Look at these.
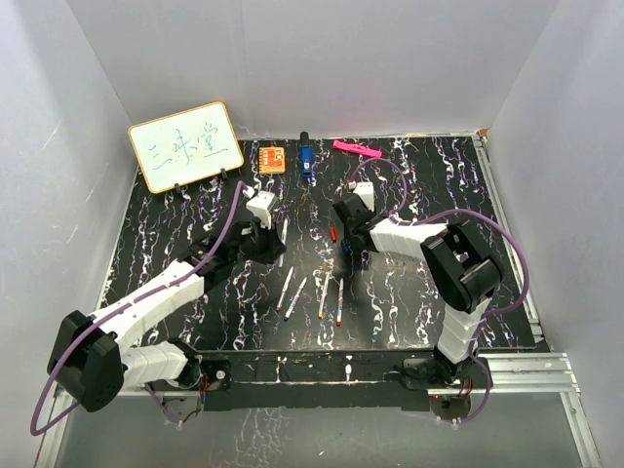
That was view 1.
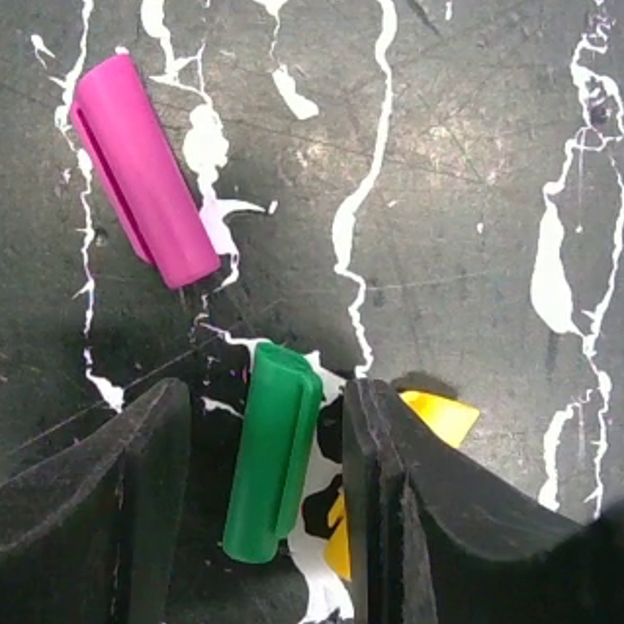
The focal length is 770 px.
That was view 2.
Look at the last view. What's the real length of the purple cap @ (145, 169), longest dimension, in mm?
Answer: 41 millimeters
